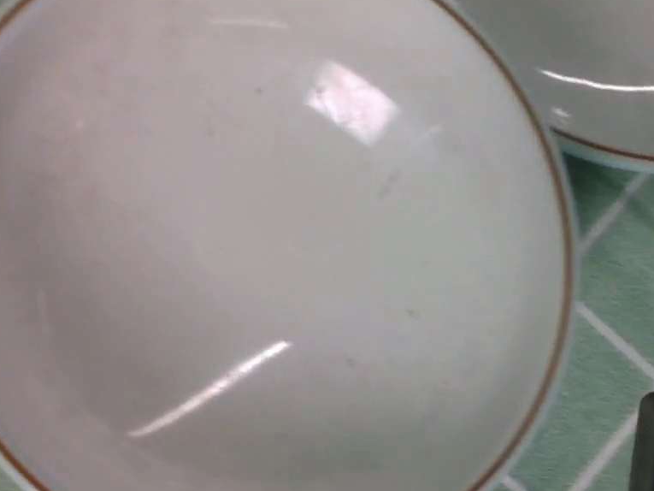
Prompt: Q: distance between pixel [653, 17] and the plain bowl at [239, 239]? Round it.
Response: 5 in

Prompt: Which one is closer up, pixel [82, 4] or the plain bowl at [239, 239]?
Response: pixel [82, 4]

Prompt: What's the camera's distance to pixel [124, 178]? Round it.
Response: 8 in

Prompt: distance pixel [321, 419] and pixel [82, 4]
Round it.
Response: 4 in

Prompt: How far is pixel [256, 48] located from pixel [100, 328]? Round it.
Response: 3 in

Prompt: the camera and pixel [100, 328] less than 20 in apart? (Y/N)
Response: Y

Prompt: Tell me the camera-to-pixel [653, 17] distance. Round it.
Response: 8 in

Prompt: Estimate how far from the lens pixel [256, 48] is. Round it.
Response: 7 in

